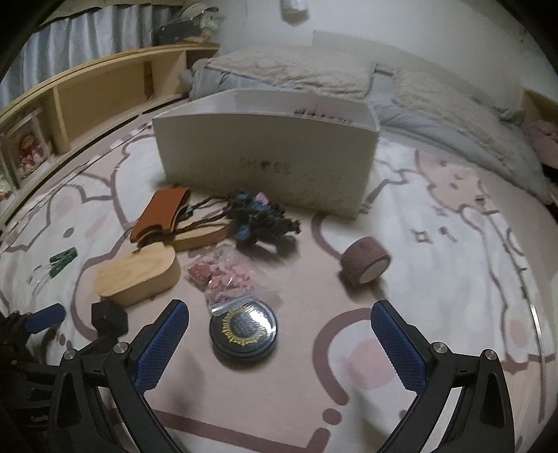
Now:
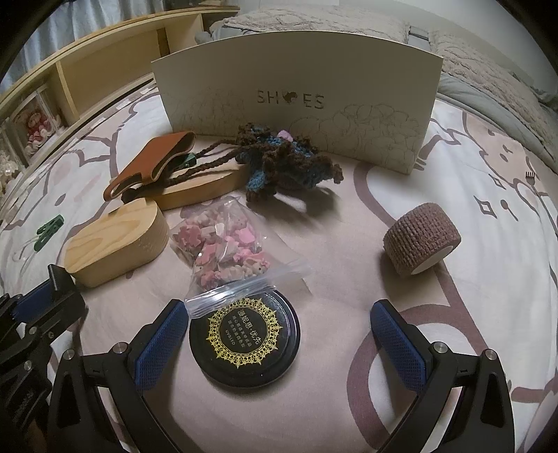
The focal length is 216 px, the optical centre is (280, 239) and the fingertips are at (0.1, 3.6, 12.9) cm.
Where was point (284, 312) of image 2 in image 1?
[267, 313]
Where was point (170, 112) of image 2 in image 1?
[166, 164]
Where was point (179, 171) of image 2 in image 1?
[183, 222]
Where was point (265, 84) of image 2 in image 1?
[246, 154]
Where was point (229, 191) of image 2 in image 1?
[223, 238]
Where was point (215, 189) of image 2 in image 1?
[214, 237]
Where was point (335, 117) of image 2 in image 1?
[298, 180]
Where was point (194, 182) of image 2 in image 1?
[198, 232]
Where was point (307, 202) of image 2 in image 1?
[277, 246]
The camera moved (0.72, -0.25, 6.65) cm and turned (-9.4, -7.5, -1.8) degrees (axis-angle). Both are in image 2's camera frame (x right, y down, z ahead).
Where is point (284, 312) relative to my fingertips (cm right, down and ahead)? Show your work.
In image 1: (267, 313)
Lens distortion: too large to triangulate
Depth by eye: about 8.3 cm
Right of the camera = (x - centre x) * depth / focal length = (284 - 280) * 8.3 / 216 = 0.2 cm
Down from the camera = (y - centre y) * depth / focal length = (312 - 239) * 8.3 / 216 = 2.8 cm
Offset = (right, down, depth) - fingertips = (0.2, 2.8, 8.3) - (0.1, 3.6, 12.9) = (0.1, -0.8, -4.6) cm
Would the fingertips close on that exact spot? no
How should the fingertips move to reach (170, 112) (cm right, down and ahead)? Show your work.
In image 1: (166, 164)
Lens distortion: too large to triangulate
Depth by eye: about 21.6 cm
Right of the camera: about -14.3 cm
Down from the camera: about -16.5 cm
Offset = (right, down, depth) - fingertips = (-14.3, -16.5, 21.6) - (0.1, 3.6, 12.9) = (-14.4, -20.1, 8.7) cm
Would the fingertips close on that exact spot? no
